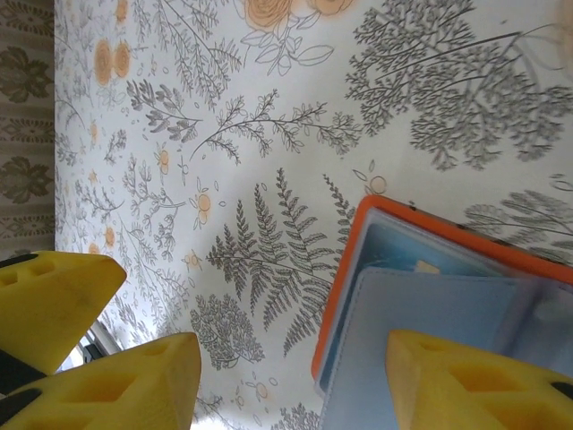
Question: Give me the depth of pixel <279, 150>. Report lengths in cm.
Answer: 18.1 cm

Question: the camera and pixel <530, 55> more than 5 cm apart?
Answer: Yes

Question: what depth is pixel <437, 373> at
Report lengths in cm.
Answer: 6.7 cm

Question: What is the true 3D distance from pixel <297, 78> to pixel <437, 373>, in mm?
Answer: 143 mm

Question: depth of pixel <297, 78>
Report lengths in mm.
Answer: 169 mm

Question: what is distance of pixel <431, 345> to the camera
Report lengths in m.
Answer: 0.080 m

